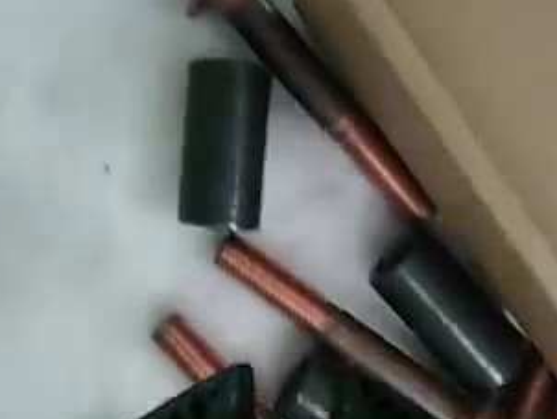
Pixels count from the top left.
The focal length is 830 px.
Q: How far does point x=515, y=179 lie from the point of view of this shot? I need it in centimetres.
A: 19.3 cm
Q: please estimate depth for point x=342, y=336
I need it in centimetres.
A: 18.5 cm
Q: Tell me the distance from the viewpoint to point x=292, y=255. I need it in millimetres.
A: 192 mm
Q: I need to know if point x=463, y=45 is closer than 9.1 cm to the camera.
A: nope
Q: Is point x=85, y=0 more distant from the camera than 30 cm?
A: nope
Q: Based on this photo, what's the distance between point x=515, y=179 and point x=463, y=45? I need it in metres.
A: 0.033 m
